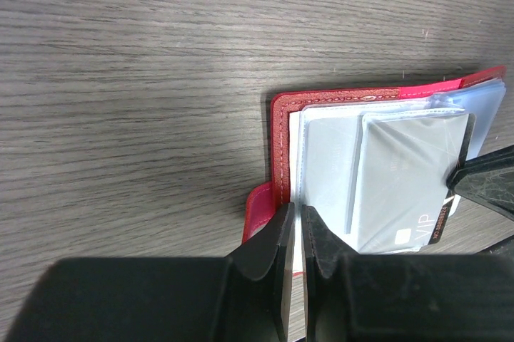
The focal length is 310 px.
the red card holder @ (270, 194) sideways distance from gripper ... 11 mm left
